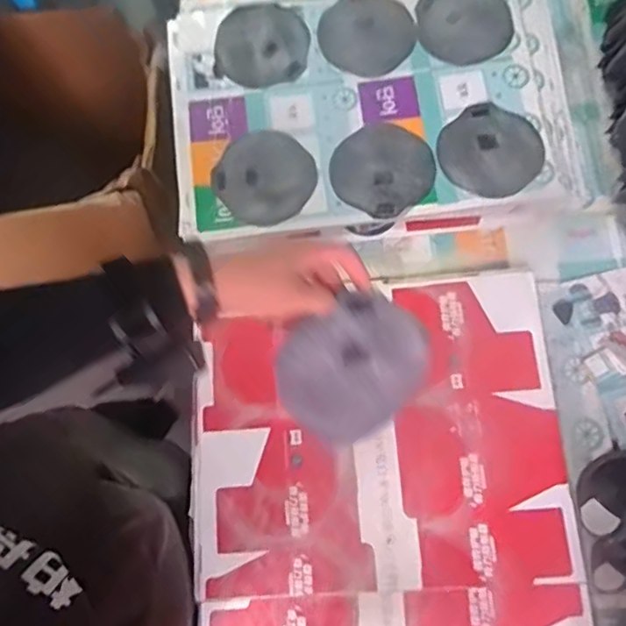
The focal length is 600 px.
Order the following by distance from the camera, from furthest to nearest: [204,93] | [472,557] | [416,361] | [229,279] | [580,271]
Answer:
[204,93] > [580,271] > [472,557] > [416,361] > [229,279]

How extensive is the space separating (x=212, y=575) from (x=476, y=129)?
72.5cm

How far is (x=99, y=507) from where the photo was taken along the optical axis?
1.893 feet

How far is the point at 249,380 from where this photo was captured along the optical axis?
0.80 m

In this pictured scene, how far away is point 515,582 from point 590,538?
0.349 ft

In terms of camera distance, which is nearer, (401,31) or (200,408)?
(200,408)

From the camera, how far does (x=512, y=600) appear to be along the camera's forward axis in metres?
0.74

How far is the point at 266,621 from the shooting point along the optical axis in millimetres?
735

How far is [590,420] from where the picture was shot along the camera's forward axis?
0.79 metres

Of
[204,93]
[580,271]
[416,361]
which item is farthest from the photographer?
[204,93]

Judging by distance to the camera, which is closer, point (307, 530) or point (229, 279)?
point (229, 279)

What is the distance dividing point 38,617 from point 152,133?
95.2cm

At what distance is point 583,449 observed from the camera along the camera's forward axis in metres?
0.78

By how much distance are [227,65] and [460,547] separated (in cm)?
78.1

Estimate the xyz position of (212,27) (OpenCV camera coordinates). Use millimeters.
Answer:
(-161, -457, 956)

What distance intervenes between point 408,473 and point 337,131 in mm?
511

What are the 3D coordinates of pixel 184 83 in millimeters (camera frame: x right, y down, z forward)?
(-200, -358, 931)

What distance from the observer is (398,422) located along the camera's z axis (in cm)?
80.8

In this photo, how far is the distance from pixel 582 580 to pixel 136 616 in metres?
0.53

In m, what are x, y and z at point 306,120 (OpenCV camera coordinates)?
(-0.010, -0.297, 0.921)

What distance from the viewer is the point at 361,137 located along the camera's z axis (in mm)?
905

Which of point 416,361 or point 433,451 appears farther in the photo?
point 433,451

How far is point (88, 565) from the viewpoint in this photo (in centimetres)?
50.1
